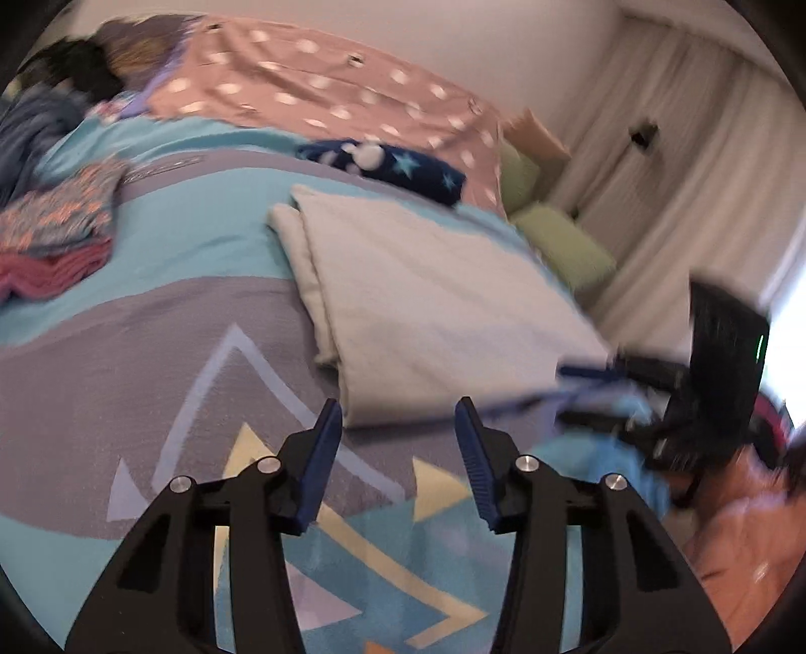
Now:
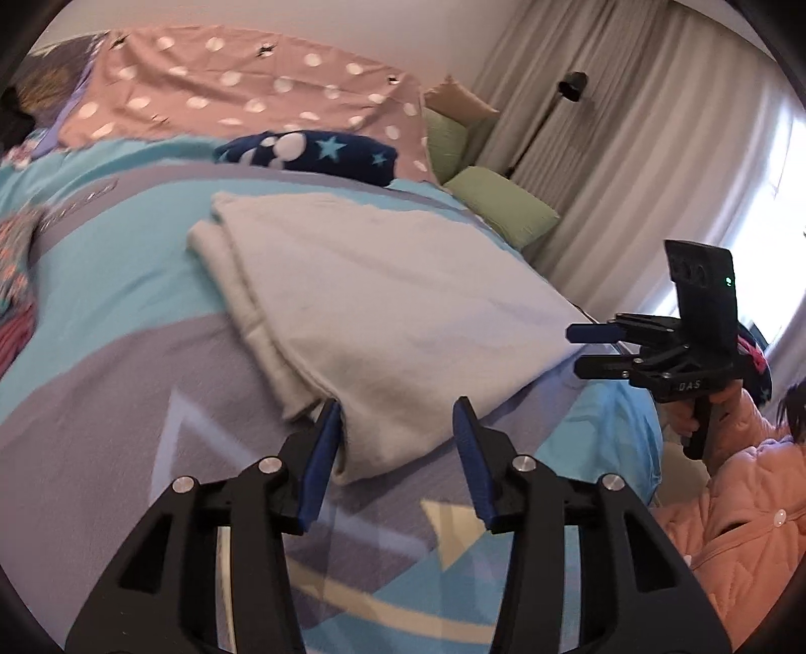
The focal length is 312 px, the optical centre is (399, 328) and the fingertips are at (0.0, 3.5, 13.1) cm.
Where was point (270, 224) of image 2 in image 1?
[341, 219]
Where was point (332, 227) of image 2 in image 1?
[395, 232]
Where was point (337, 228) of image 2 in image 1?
[399, 234]
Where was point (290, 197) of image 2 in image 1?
[362, 201]
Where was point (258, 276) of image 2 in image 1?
[323, 257]
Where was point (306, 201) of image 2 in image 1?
[376, 207]
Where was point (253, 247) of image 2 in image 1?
[323, 234]
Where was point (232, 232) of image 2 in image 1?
[307, 219]
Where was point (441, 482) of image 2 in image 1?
[434, 450]
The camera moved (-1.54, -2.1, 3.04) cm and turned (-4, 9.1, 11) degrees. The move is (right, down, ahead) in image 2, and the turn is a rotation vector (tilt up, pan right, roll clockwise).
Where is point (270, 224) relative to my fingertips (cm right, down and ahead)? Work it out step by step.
Match in image 1: (341, 219)
Lens distortion: too large to triangulate
Estimated depth ≈ 23.0 cm
Right of the camera ≈ -10.6 cm
Down from the camera ≈ -8.5 cm
Offset = (right, down, depth) - fingertips = (-10.6, -8.5, 23.0) - (0.0, 3.5, 13.1) = (-10.6, -12.0, 9.9) cm
Between the fingers? no
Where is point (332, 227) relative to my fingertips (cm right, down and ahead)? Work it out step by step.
Match in image 1: (395, 232)
Lens distortion: too large to triangulate
Estimated depth ≈ 27.2 cm
Right of the camera ≈ -6.2 cm
Down from the camera ≈ -9.3 cm
Offset = (right, down, depth) - fingertips = (-6.2, -9.3, 27.2) - (0.0, 3.5, 13.1) = (-6.2, -12.8, 14.1) cm
Between the fingers? no
